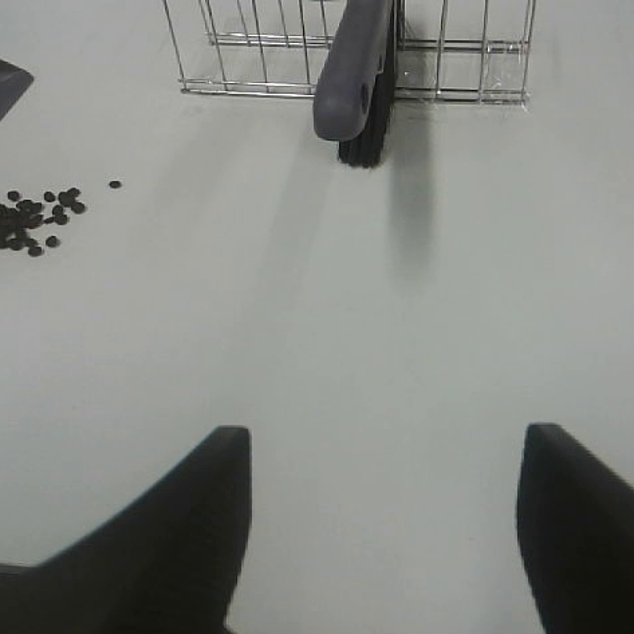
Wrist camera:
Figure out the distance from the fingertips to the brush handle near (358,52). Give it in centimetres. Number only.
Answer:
29.9
